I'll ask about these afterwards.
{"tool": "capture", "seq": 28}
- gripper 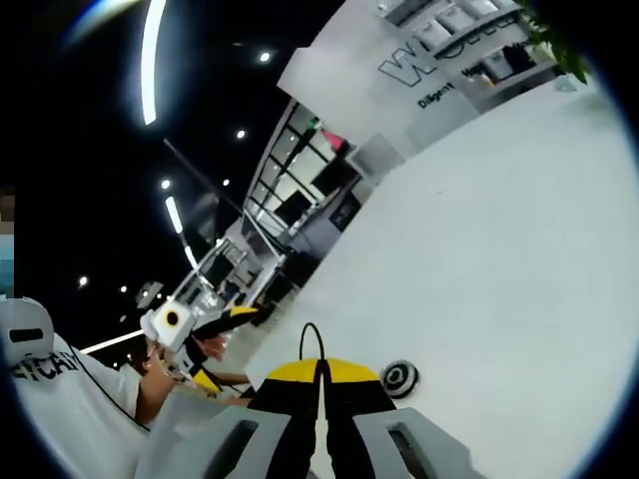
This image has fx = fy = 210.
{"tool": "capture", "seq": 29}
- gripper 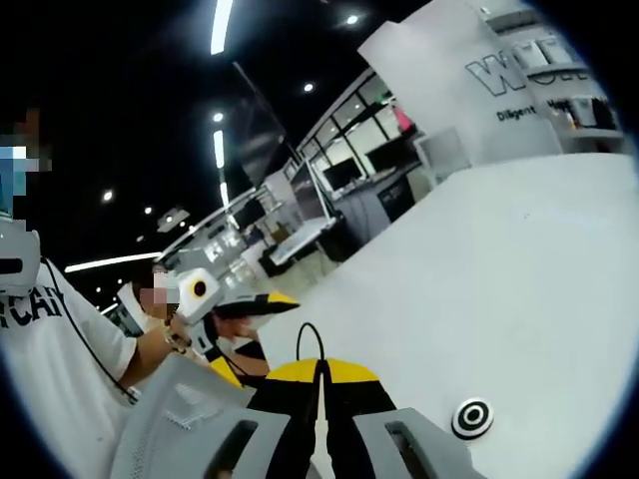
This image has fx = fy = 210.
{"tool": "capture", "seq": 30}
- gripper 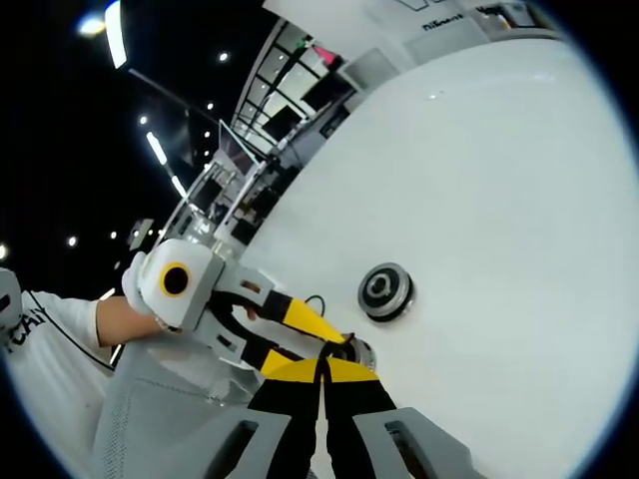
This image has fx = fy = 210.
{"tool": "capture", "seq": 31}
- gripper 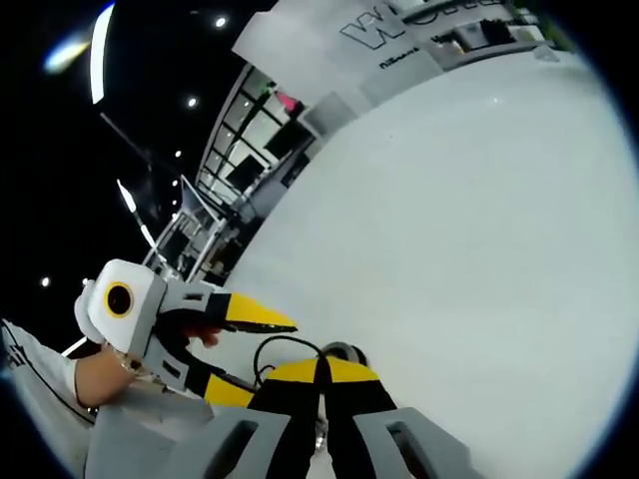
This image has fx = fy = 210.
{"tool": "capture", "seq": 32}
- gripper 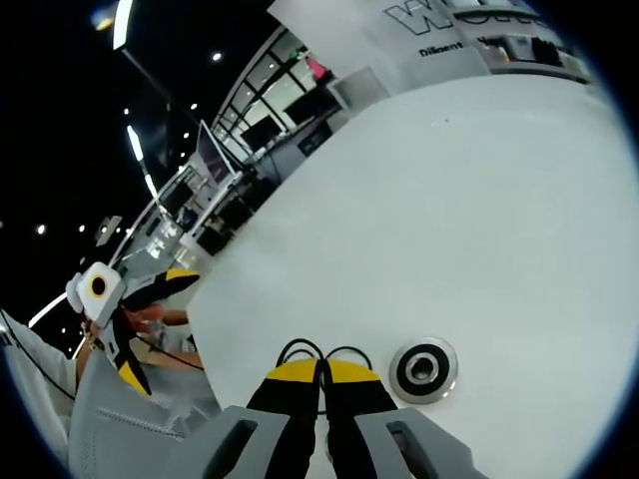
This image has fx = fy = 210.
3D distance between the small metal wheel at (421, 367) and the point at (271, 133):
2826 mm
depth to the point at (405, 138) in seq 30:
284 mm
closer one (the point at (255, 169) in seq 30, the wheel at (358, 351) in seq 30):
the wheel at (358, 351) in seq 30
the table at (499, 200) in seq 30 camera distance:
119 mm
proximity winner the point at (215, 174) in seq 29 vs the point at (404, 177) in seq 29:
the point at (404, 177) in seq 29
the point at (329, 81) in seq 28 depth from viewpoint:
1850 mm
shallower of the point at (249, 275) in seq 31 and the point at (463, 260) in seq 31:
the point at (463, 260) in seq 31
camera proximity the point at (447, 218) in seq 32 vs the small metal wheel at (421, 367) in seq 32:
the small metal wheel at (421, 367) in seq 32
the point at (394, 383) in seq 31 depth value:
112 mm
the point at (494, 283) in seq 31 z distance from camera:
102 mm
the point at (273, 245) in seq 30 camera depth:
424 mm
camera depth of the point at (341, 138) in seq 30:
569 mm
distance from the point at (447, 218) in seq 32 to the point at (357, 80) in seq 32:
1641 mm
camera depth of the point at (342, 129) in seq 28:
2207 mm
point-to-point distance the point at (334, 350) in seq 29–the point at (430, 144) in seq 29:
1691 mm
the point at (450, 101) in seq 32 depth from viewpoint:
372 mm
